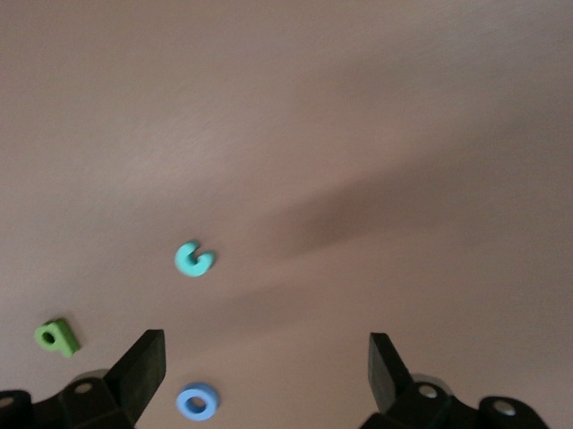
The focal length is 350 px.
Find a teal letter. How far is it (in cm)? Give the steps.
Position in the image: (192, 259)
Edges: (178, 249), (208, 269)
Size in pixels = √((208 - 178)² + (269 - 249)²) = 36 px
True size ≈ 2.7 cm
Depth = focal length · true size / size in pixels = 350 · 2.7 / 36 = 26.3 cm
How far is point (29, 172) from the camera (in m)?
0.26
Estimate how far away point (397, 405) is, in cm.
9.8
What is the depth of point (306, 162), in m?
0.24
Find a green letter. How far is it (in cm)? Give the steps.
Position in the image: (56, 336)
Edges: (46, 322), (67, 357)
Size in pixels = √((67 - 46)² + (357 - 322)²) = 41 px
True size ≈ 3.4 cm
Depth = focal length · true size / size in pixels = 350 · 3.4 / 41 = 29.0 cm
